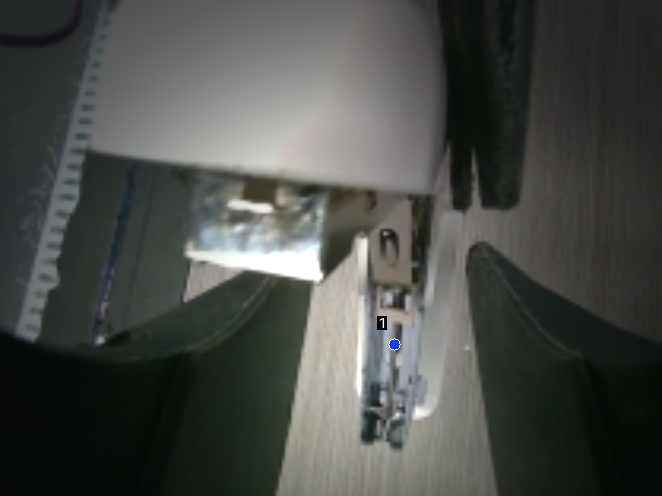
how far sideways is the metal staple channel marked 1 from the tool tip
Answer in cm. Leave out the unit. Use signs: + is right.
0.2

